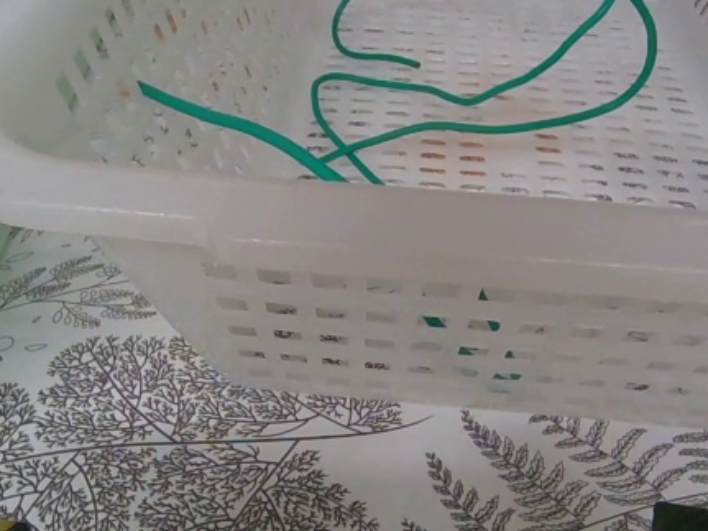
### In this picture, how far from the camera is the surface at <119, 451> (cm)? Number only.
17.6

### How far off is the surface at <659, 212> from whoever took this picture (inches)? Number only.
3.5

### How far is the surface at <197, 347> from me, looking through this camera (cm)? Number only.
16.5

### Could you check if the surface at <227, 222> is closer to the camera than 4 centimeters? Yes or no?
no

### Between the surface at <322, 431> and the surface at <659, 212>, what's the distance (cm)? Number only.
12.0

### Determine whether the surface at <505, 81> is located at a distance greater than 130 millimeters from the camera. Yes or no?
yes

